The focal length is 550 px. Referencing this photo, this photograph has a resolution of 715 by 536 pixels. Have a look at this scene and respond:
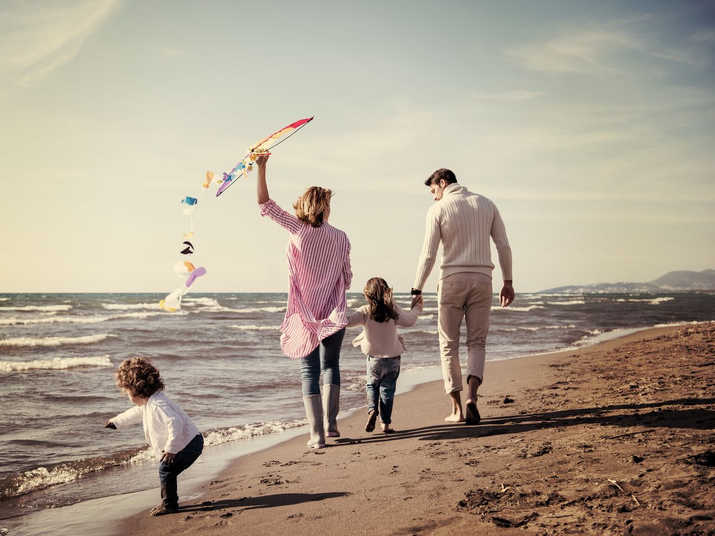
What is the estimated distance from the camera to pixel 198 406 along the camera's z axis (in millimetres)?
6184

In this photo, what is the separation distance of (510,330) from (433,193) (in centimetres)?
1361

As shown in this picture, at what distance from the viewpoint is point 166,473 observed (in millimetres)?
2926

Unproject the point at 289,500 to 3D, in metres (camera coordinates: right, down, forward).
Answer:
(-0.35, 1.20, 2.87)

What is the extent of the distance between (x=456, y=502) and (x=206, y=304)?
35.1 m

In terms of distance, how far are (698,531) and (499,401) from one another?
335cm

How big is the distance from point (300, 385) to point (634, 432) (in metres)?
5.27

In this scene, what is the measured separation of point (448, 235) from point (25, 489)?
11.1 ft

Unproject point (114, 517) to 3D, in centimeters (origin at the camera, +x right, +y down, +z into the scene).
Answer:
(-130, 133, 296)

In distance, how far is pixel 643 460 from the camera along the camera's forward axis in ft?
8.57

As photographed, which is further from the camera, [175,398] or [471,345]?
[175,398]

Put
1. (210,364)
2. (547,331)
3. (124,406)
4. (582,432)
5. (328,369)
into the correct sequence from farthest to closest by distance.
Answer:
(547,331) > (210,364) > (124,406) > (328,369) > (582,432)

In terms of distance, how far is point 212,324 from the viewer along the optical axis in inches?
790

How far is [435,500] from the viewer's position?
99.6 inches

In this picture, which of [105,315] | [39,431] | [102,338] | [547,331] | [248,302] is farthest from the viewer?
[248,302]

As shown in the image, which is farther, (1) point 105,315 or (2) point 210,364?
(1) point 105,315

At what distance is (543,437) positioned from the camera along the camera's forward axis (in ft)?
11.2

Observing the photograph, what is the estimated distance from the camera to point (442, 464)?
3102mm

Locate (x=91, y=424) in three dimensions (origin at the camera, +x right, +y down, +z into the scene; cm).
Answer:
(-255, 150, 532)

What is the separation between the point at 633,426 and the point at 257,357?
323 inches

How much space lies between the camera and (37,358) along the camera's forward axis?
1049 cm

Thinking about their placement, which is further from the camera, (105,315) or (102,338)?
(105,315)

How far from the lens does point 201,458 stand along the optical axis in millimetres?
4238
